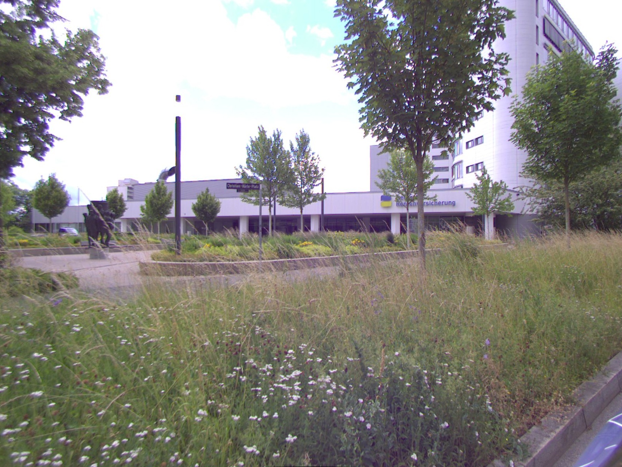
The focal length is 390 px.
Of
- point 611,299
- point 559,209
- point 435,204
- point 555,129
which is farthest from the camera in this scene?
point 435,204

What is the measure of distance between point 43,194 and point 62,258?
1183 centimetres

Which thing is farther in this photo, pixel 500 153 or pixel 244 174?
pixel 500 153

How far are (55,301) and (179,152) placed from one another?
961cm

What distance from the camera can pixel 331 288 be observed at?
7.16m

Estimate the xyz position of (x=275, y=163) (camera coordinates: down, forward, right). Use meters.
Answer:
(-3.72, 21.38, -1.98)

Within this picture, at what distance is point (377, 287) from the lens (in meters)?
6.83

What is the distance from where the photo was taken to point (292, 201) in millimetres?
23588

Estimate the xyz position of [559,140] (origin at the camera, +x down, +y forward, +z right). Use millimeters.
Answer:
(-2646, 11367, 7327)

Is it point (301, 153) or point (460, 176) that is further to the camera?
point (460, 176)

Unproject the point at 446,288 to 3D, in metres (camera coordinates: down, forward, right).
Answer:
(0.86, 6.34, 2.22)

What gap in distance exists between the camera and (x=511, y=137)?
13.0 metres

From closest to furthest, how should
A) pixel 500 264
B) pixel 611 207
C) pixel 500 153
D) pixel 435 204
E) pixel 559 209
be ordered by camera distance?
pixel 500 264, pixel 611 207, pixel 559 209, pixel 435 204, pixel 500 153

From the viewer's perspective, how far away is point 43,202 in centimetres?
3092

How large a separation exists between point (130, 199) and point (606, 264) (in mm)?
57025

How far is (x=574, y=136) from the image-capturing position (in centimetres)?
1115

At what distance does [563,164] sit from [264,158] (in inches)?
524

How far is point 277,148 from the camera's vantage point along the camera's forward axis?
835 inches

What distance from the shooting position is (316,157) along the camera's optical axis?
77.1 ft

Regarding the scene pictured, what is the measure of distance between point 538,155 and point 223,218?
5162cm

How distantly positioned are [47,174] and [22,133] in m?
24.0

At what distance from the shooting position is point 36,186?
31.2m
